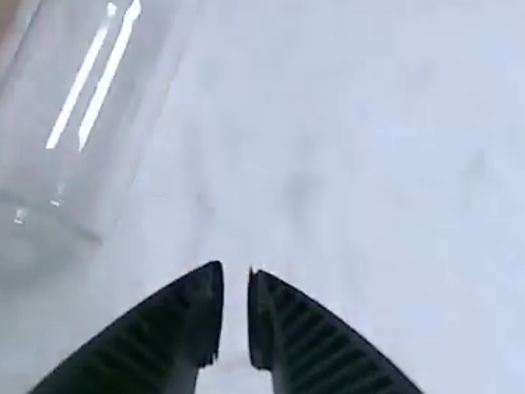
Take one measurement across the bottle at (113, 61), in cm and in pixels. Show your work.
Actual size ≈ 4.8 cm
Opposite edges: (31, 22), (167, 87)
Size in the image = sqrt((167 - 31)^2 + (87 - 22)^2) = 151 px
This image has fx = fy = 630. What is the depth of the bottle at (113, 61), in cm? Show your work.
Distance from the camera = focal length * actual size / size in the image = 630 * 4.8 / 151 = 20.0 cm
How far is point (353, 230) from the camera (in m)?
0.219
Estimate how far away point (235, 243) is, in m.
0.207
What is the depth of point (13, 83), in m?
0.202
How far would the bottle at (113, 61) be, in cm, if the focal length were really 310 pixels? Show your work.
Distance from the camera = focal length * actual size / size in the image = 310 * 4.8 / 151 = 9.9 cm
